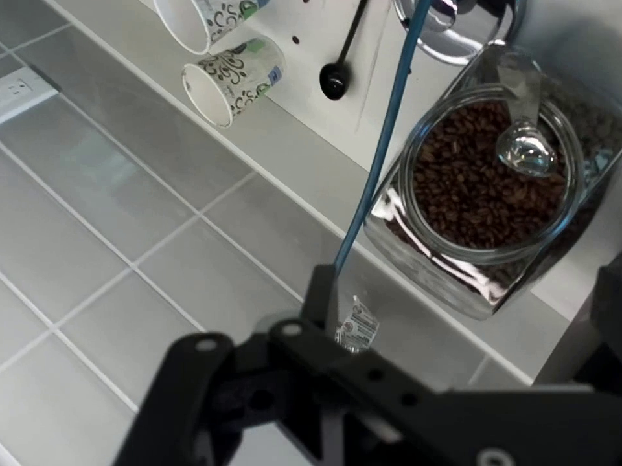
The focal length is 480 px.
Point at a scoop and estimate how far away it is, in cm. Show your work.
Location: (524, 149)
Edges: (508, 53), (530, 175)
Size in the image = √((530 - 508)² + (175 - 53)²) = 124 px
Physical size ≈ 9.1 cm
Depth = focal length × physical size / size in the image = 480 × 9.1 / 124 = 35.2 cm
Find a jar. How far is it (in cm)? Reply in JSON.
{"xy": [472, 277], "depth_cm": 34.4}
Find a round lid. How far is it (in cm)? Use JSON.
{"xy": [466, 23], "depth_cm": 42.0}
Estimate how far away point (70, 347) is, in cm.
51.4
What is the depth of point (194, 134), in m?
0.684
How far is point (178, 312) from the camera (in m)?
0.553
